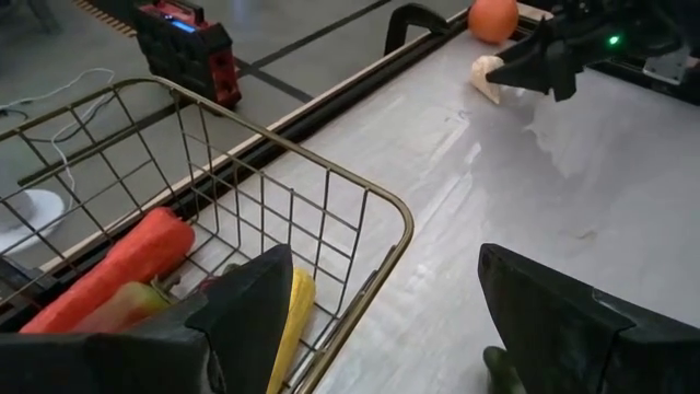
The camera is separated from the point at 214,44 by 1482mm.
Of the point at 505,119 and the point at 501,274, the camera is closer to the point at 501,274.
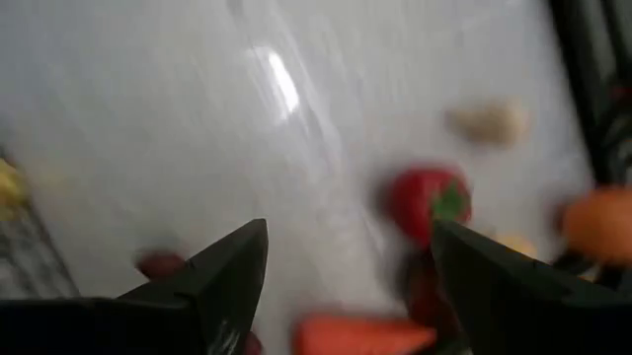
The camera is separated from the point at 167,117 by 248mm.
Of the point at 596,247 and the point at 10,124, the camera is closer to the point at 10,124.
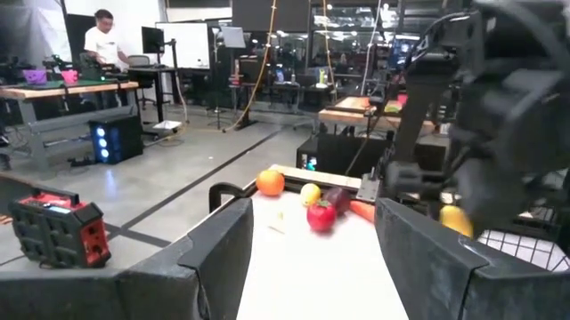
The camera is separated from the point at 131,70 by 3605mm.
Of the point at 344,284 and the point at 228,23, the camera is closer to the point at 344,284.
